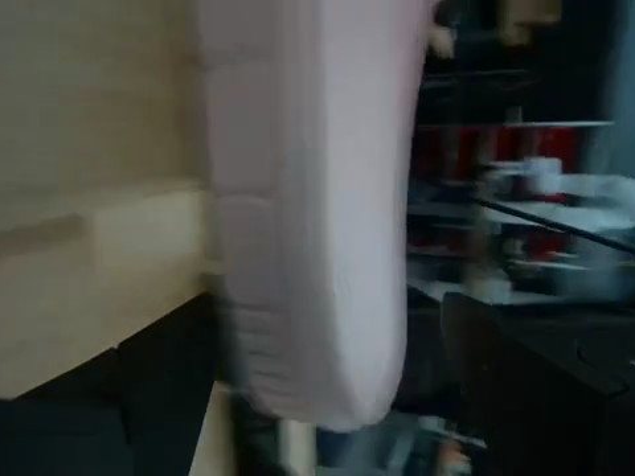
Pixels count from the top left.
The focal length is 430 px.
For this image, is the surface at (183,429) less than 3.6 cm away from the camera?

no

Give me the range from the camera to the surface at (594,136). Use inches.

136.0

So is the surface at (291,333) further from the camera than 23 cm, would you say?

no

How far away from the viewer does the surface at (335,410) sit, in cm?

10.4

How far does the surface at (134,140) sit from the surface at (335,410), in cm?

21.4

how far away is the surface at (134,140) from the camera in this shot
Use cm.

25.3

